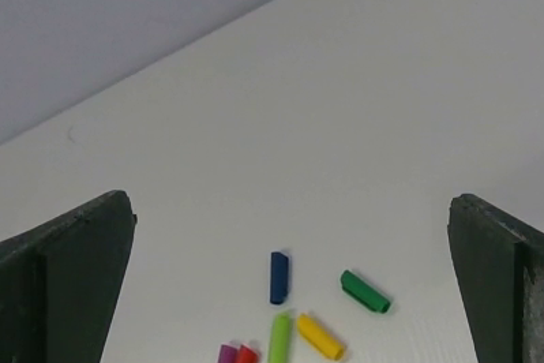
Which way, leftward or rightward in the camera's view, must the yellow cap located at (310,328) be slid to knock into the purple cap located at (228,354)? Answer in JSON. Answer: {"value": "leftward"}
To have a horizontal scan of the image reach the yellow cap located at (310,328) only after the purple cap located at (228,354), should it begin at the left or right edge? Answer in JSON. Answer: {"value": "left"}
